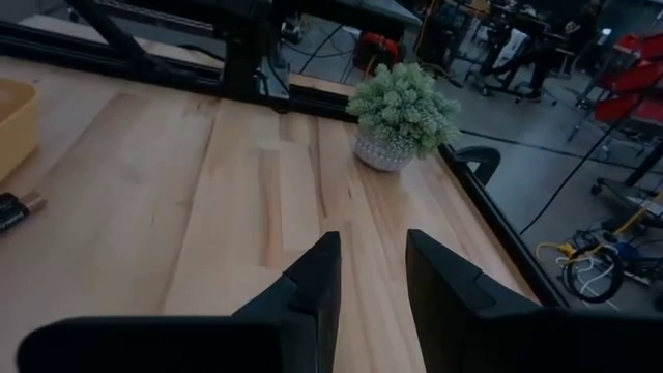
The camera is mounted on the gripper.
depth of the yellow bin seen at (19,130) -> 0.298 meters
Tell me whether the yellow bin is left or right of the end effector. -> Left
